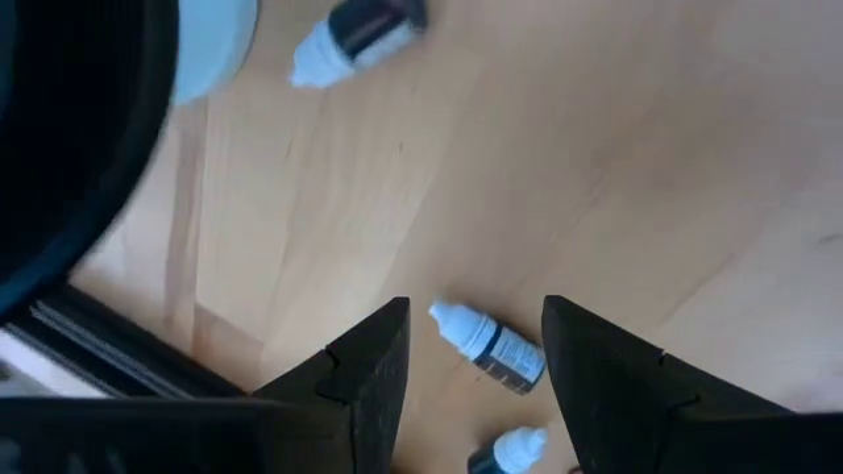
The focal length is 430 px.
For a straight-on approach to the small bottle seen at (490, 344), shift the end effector 1.4 cm right and 3.4 cm down.
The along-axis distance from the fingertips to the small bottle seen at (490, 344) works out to 3.9 cm.
